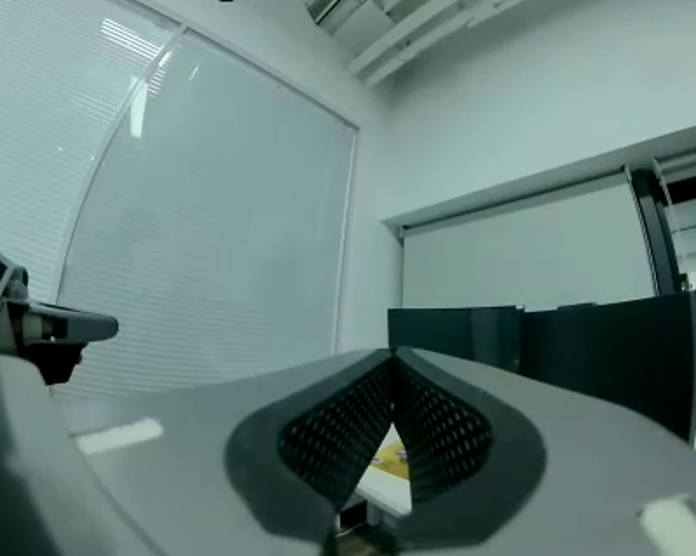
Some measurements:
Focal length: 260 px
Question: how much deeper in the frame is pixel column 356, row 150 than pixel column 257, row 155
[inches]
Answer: 14.0 in

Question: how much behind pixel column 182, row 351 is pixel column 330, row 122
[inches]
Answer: 18.2 in

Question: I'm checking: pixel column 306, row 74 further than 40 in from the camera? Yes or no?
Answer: yes

